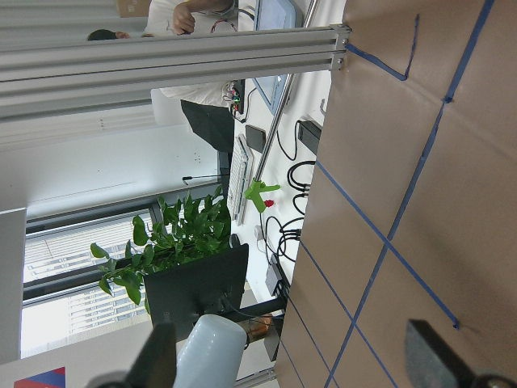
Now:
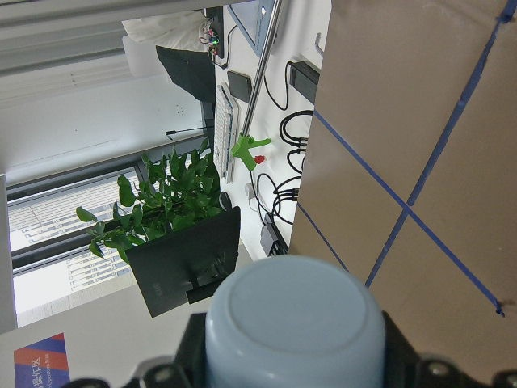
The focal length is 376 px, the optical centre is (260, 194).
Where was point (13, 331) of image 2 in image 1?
[16, 361]
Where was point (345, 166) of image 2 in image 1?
[339, 207]
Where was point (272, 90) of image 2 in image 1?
[283, 142]
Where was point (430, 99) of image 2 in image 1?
[401, 154]
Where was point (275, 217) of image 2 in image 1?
[280, 257]
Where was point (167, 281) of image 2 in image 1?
[177, 311]
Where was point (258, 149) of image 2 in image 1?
[269, 194]
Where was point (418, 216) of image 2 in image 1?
[396, 249]
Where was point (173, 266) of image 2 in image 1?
[183, 295]
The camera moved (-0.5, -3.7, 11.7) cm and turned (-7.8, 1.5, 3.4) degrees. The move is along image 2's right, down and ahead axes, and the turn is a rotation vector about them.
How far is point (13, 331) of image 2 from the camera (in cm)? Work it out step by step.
In image 1: (16, 361)
Lens distortion: small
Corrected for the turn = (16, 361) rotated by (7.8, -1.5, -3.4) degrees = (23, 319)
Disparity in y = 319 − 331 = -12 px
Pixels from centre = 319 − 194 = 125 px
Depth = (focal length × move down − pixels from centre × move ahead) ÷ disparity = (376 × (-3.7) − 125 × 11.7) ÷ (-12) = (-1391.2 − 1462.5) ÷ (-12) = -2853.7 ÷ (-12) = 237.8 cm
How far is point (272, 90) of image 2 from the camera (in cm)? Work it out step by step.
In image 1: (283, 142)
Lens distortion: small
Corrected for the turn = (283, 142) rotated by (7.8, -1.5, -3.4) degrees = (269, 88)
Disparity in x = 269 − 272 = -3 px, too small to triangulate
Estimated depth ≈ 92.1 cm
